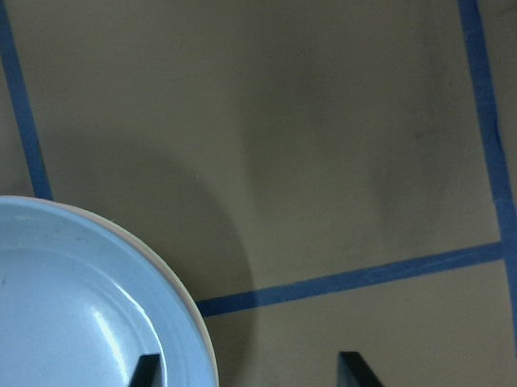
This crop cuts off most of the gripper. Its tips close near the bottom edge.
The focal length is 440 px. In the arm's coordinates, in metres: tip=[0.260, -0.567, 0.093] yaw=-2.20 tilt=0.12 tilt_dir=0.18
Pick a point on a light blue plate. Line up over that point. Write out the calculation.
Light blue plate: at (38, 309)
Where the gripper would land: (250, 312)
Gap right in the image ≈ -0.120 m
Gap up in the image ≈ 0.004 m
Image right, in the arm's axes = (cos(yaw), sin(yaw)) = (cos(-2.20), sin(-2.20)) = (-0.589, -0.808)
Image up, in the arm's axes = (-sin(yaw), cos(yaw)) = (0.808, -0.589)
Move = gap right × image right + gap up × image up = -0.120 × (-0.589, -0.808) + 0.004 × (0.808, -0.589) = (0.074, 0.095) m
New position = tip + move = (0.260, -0.567) + (0.074, 0.095) = (0.334, -0.472) m
Distance to move = √(0.074² + 0.095²) = 0.120 m
Already lined up (within 0.02 m)? 0.120 ≥ 0.02, so no
